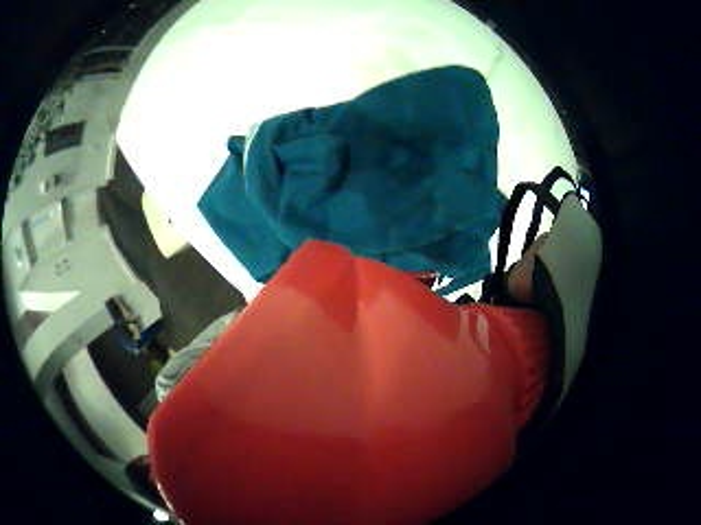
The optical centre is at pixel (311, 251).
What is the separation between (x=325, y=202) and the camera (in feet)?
0.503

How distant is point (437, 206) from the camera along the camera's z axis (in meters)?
0.138

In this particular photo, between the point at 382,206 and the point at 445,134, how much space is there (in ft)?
0.303

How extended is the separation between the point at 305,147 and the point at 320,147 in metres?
0.014

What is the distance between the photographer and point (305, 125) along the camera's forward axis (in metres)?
0.129

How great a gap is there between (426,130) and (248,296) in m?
0.331

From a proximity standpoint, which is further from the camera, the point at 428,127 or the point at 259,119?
the point at 259,119

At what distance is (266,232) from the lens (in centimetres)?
19.7

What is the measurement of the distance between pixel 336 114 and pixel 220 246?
25.1cm

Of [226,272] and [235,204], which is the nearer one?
[235,204]

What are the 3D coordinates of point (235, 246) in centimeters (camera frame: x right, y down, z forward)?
(-9.7, -0.6, 20.8)

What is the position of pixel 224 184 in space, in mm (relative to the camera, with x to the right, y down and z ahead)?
(-106, -81, 186)

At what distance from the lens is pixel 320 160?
13.1 cm

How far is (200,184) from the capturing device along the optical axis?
231 millimetres

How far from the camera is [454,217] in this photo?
0.136 metres

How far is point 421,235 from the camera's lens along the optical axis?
0.148m

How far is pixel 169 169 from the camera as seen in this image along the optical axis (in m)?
0.237

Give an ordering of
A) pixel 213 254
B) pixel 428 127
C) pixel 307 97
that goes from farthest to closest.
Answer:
pixel 213 254 → pixel 307 97 → pixel 428 127

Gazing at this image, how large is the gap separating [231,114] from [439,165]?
0.261 metres

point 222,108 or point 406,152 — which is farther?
point 222,108

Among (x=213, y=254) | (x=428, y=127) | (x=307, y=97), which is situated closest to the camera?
(x=428, y=127)

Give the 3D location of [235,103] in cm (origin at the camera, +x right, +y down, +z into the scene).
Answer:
(-10.4, -20.4, 17.3)

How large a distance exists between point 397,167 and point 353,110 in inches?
2.43
